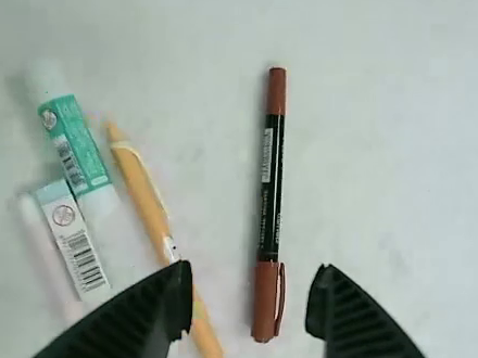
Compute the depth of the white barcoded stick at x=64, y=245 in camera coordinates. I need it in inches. Along the camera's viewing axis, the white barcoded stick at x=64, y=245 is 10.1 inches out.
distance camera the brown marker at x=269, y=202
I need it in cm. In this image, the depth of the brown marker at x=269, y=202 is roughly 26.6 centimeters.
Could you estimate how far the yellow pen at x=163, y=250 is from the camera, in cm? Relative to the camera, the yellow pen at x=163, y=250 sits at a depth of 25.9 centimeters.
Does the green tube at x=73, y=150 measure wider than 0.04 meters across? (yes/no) No
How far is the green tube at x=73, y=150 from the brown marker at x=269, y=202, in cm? The straight-line distance between the green tube at x=73, y=150 and the brown marker at x=269, y=202 is 10.7 centimeters.
